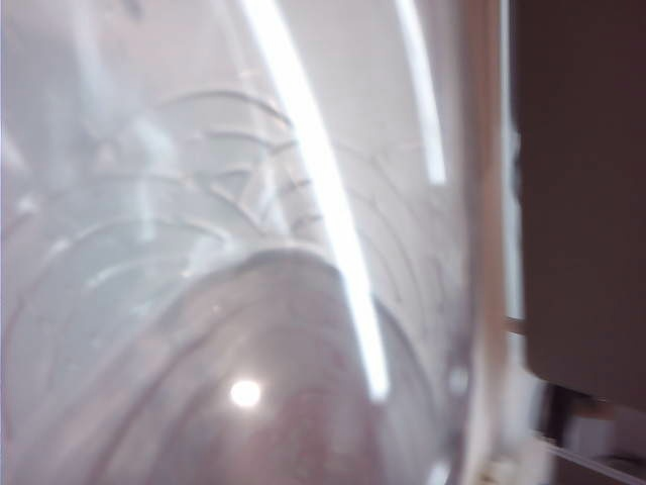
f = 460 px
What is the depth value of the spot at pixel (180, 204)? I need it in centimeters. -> Depth: 21.9 cm.
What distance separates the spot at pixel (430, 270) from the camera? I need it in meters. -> Roughly 0.480 m.
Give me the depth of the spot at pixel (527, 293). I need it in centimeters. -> Somewhere near 66.5 cm.
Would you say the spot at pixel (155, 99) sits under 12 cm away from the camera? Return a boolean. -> False
